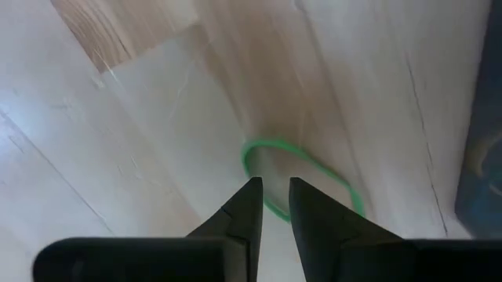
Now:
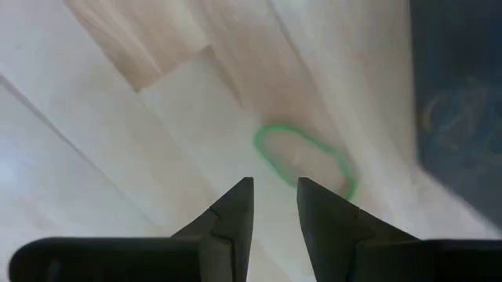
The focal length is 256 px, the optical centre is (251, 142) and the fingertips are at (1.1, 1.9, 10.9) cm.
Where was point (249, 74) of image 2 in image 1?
[248, 67]
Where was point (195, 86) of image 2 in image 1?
[176, 74]
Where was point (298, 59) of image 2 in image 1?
[317, 58]
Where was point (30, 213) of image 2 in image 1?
out of view
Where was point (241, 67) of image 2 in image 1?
[239, 58]
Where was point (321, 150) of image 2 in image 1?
[330, 176]
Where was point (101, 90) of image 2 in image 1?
[55, 63]
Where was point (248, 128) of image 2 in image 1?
[236, 135]
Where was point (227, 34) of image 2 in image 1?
[227, 15]
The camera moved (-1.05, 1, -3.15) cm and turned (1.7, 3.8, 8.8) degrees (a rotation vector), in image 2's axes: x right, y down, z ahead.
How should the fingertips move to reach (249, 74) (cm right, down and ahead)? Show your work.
Match in image 1: (248, 67)
Lens distortion: small
With the camera's turn undone = (248, 67) rotated by (-1.7, -3.8, -8.8) degrees = (220, 77)
Shift in x = 220 - 249 = -29 px
Pixels from centre = 220 - 251 = -31 px
Depth = (focal length * move right - pixels from centre * move ahead) / shift = (256 * (-1.05) - (-31) * (-3.15)) / (-29) = (-268.8 - 97.65) / (-29) = -366.45 / (-29) = 12.6 cm
Right of the camera = (x - centre x) * depth / focal length = (249 - 251) * 12.6 / 256 = -0.1 cm
Down from the camera = (y - centre y) * depth / focal length = (74 - 142) * 12.6 / 256 = -3.3 cm
From the fingertips = (right, down, depth) - fingertips = (-0.1, -3.3, 12.6) - (1.1, 1.9, 10.9) = (-1.2, -5.2, 1.7) cm
Is that point where the fingertips would close? no
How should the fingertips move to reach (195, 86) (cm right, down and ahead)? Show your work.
Match in image 1: (176, 74)
Lens distortion: small
With the camera's turn undone = (176, 74) rotated by (-1.7, -3.8, -8.8) degrees = (149, 94)
Shift in x = 149 - 195 = -46 px
Pixels from centre = 149 - 251 = -102 px
Depth = (focal length * move right - pixels from centre * move ahead) / shift = (256 * (-1.05) - (-102) * (-3.15)) / (-46) = (-268.8 - 321.3) / (-46) = -590.1 / (-46) = 12.8 cm
Right of the camera = (x - centre x) * depth / focal length = (195 - 251) * 12.8 / 256 = -2.8 cm
Down from the camera = (y - centre y) * depth / focal length = (86 - 142) * 12.8 / 256 = -2.8 cm
From the fingertips = (right, down, depth) - fingertips = (-2.8, -2.8, 12.8) - (1.1, 1.9, 10.9) = (-3.9, -4.7, 1.9) cm
Is that point where the fingertips would close? no
